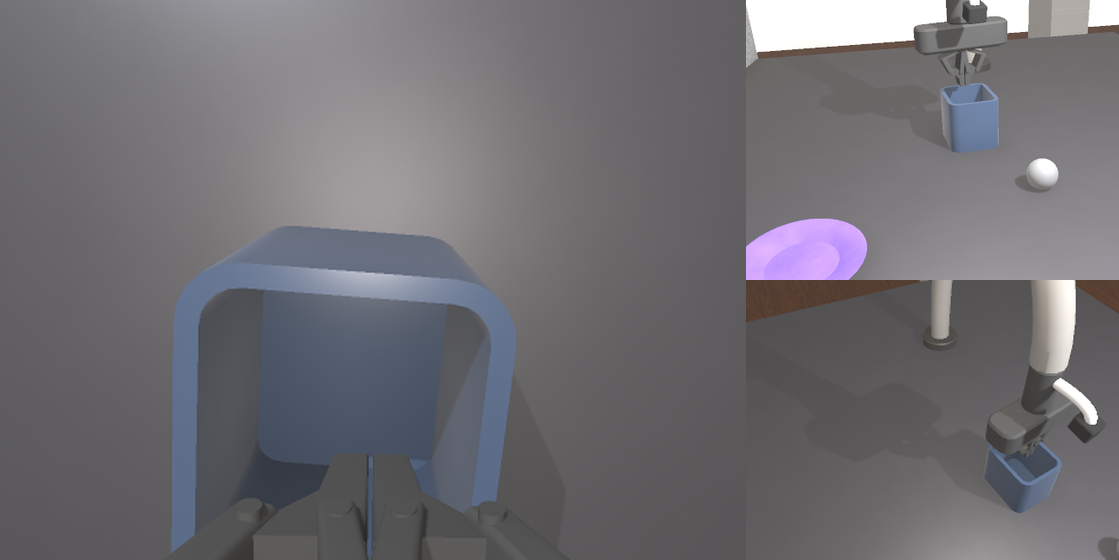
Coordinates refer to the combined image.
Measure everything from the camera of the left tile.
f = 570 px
Operator: Looking at this photo, what's the depth of pixel (711,459)? Measure in centimeters. Just the number.
Robot: 23.2
Operator: How far does the bin at (335,371) sit from pixel (354,234)? Measure in centimeters. Just the number.
Robot: 5.6
Operator: Pixel (24,115) is how far from the camera? Measure in centimeters. Just the number.
Robot: 20.8
